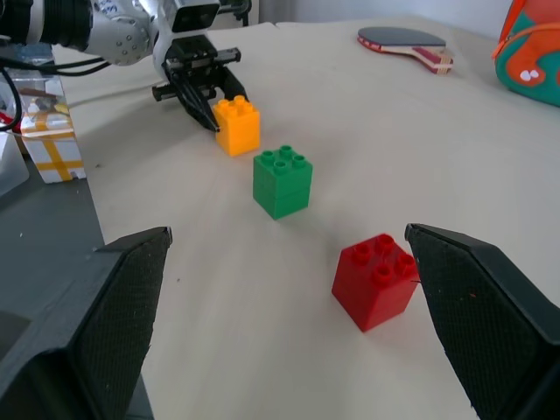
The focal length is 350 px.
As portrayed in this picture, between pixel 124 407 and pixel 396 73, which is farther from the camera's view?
pixel 396 73

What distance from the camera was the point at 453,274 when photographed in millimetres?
80

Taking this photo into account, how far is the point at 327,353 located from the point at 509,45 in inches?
19.37

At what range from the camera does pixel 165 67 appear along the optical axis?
1.132 ft

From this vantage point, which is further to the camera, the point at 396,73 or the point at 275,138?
the point at 396,73

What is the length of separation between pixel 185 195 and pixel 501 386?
0.793 feet

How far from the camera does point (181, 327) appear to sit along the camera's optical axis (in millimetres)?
185

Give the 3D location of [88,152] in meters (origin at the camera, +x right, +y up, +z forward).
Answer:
(-0.171, 0.051, 0.314)

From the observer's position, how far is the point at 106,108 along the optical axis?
0.384 metres

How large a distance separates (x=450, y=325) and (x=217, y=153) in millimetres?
271

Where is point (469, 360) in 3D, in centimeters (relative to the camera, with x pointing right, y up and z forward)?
(4.2, -3.3, 7.3)

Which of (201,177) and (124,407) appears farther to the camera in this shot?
(201,177)

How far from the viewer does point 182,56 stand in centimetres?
33.3

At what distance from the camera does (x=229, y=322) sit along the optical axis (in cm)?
18.8

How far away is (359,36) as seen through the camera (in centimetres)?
63.0

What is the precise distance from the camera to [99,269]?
68 millimetres

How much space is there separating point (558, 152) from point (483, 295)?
0.381m

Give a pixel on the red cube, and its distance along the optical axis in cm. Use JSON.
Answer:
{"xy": [375, 281], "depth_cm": 16.7}
